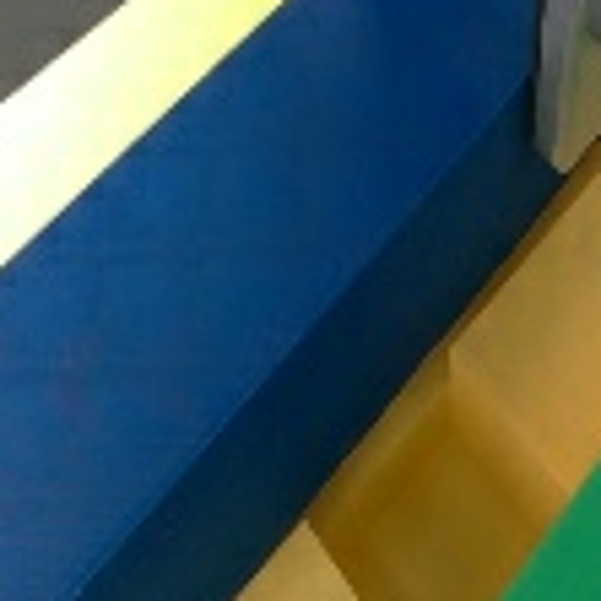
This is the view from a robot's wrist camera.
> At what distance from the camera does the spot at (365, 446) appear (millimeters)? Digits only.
155
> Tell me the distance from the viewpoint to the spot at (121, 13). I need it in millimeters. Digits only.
195
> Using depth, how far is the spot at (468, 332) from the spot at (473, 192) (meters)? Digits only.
0.022
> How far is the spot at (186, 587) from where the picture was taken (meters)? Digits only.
0.132
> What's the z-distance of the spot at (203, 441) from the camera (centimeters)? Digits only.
11.8
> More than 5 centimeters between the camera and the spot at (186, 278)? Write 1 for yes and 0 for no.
1
